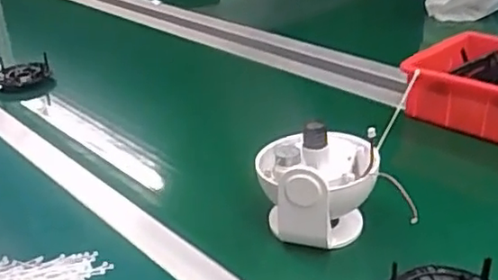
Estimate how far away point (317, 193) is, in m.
0.567
